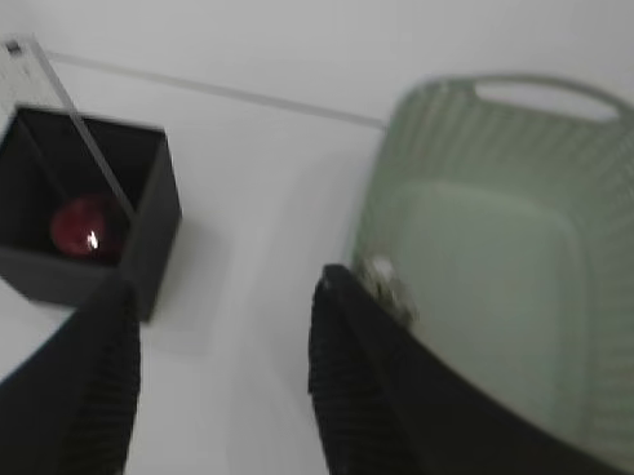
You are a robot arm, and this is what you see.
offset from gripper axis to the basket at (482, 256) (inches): 6.1 to the right, 5.3 down
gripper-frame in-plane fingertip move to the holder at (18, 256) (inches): 3.2 to the left, 3.0 down
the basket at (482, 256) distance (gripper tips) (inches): 11.4
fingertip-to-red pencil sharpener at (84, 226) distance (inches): 9.1
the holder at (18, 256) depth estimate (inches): 10.4
